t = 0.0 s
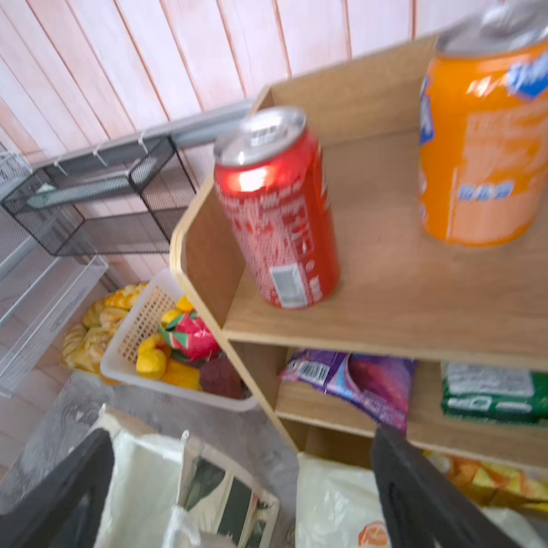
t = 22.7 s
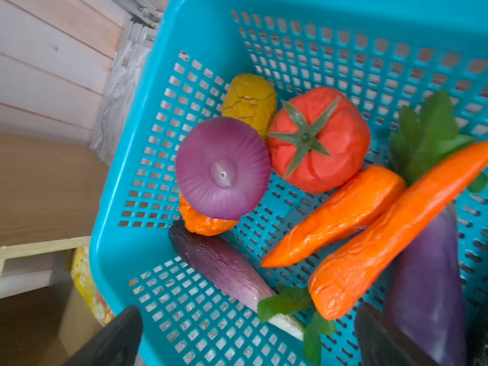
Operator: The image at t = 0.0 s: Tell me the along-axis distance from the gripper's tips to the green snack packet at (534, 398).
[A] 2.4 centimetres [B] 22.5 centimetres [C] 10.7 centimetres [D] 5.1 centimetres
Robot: [C]
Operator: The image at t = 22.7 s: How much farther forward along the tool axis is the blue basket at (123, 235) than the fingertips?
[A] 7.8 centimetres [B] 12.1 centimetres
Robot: [B]
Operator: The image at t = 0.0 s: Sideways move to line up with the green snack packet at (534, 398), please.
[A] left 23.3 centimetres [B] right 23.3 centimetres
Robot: [B]
